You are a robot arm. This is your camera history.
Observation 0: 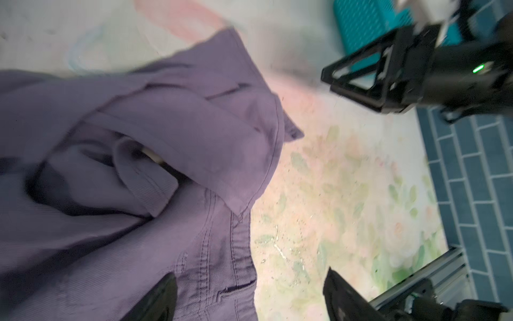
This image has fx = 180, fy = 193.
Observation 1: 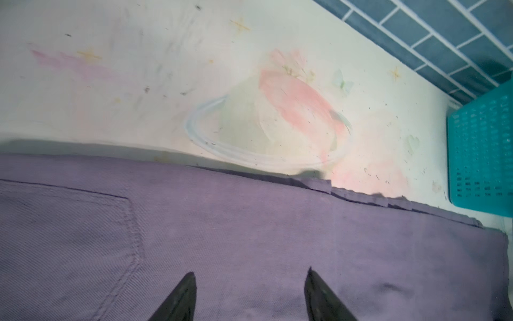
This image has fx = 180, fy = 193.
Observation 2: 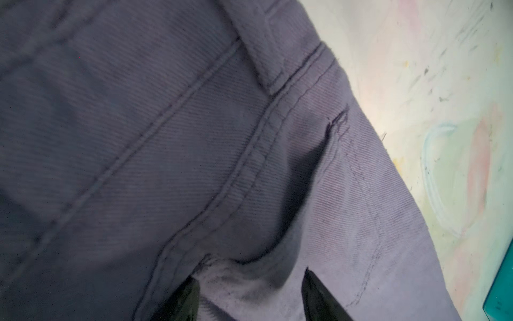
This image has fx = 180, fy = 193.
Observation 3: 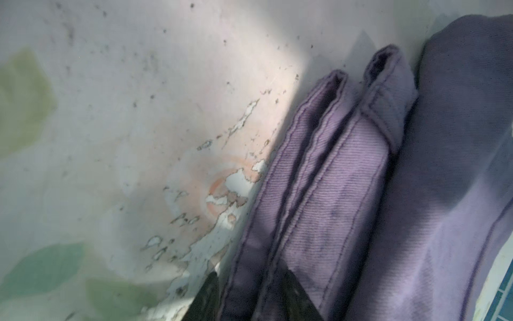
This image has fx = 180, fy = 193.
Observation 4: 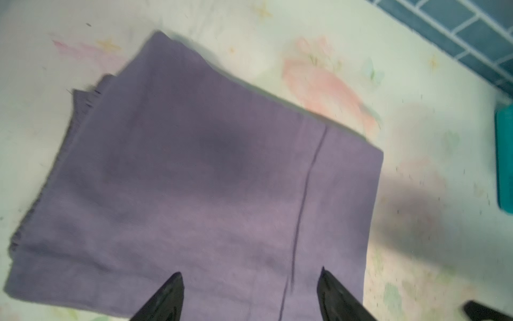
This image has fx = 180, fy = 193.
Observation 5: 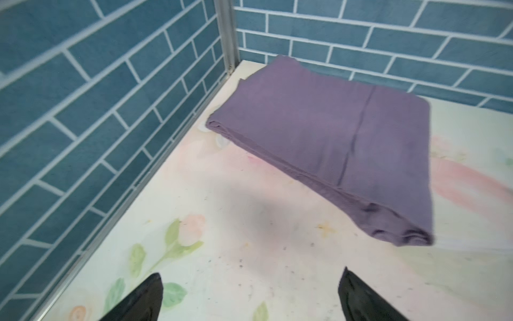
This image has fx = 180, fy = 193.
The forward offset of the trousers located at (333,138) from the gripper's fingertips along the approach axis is 25 cm.
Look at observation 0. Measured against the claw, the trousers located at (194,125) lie left.
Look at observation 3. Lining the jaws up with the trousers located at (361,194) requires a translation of 6 cm to the right and 3 cm up.
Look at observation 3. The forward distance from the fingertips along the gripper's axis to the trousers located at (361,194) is 2 cm.
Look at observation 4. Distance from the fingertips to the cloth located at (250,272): 13 cm.
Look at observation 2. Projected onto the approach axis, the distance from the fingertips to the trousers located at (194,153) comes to 1 cm.
